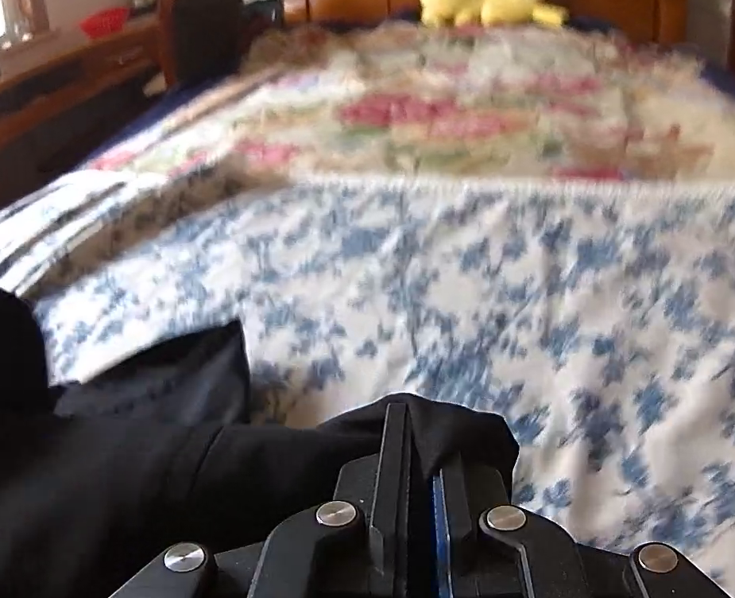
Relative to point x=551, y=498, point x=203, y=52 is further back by 102.6cm.
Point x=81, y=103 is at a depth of 132.1cm.
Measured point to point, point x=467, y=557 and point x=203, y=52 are 150.4cm apart.
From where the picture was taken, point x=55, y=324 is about 43.3cm away.
